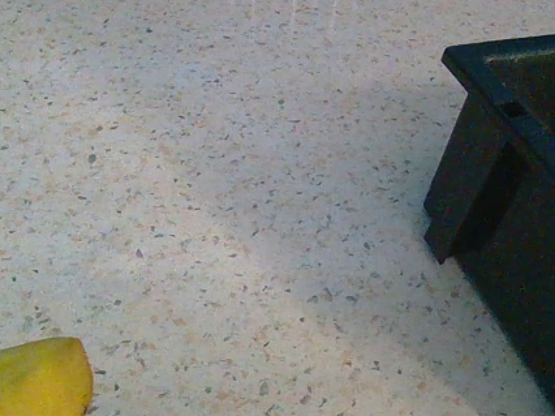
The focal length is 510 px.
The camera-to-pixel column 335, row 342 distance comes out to 18 cm.
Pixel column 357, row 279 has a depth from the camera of 20 cm.
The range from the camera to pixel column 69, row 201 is 22 cm.
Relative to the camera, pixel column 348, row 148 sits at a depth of 25 cm.
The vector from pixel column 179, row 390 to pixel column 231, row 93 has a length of 15 cm.
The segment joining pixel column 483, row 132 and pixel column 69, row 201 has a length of 16 cm.
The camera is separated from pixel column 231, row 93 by 27 cm.
